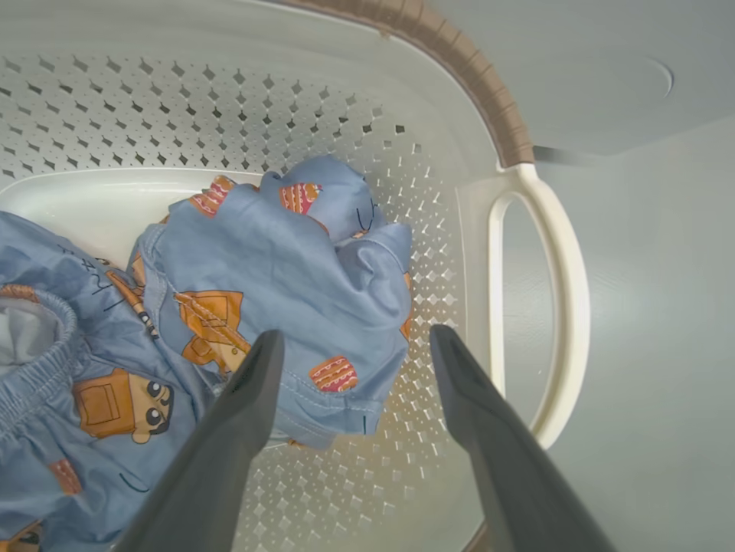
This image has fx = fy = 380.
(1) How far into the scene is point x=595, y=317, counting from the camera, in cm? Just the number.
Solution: 34.6
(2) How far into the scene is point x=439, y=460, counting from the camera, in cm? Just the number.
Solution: 17.3
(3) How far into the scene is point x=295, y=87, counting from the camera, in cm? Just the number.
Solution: 15.8
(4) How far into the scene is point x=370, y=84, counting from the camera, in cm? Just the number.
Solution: 15.3
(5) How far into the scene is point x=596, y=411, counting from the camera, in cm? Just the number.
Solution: 34.5
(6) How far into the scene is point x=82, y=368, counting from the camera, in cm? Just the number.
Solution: 16.8
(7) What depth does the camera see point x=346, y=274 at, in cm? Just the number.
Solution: 15.9
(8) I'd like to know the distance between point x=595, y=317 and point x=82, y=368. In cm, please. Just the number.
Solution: 37.9
